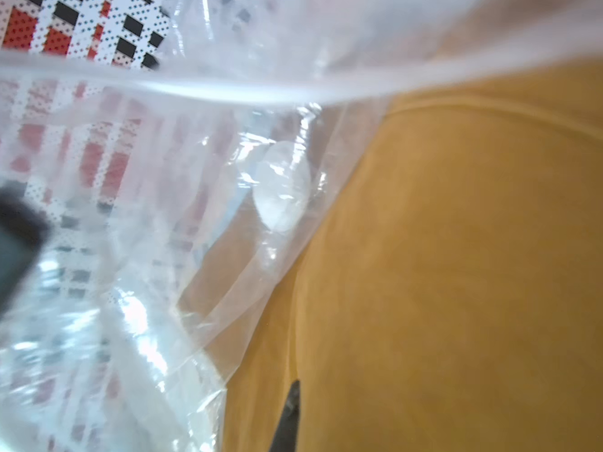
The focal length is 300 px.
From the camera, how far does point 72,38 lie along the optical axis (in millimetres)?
439

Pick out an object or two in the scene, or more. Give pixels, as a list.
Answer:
- vacuum bag (141, 322)

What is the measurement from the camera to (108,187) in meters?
0.488

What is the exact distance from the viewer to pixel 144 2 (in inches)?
18.47

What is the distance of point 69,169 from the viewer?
18.37 inches

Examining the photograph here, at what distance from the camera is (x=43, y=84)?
0.435 meters
